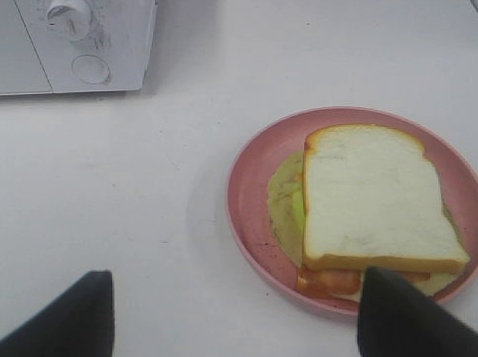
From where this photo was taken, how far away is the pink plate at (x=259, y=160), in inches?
17.9 in, roughly.
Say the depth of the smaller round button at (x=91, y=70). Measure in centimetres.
Depth: 49.7 cm.
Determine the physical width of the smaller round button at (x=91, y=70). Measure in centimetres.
It measures about 3.6 cm.
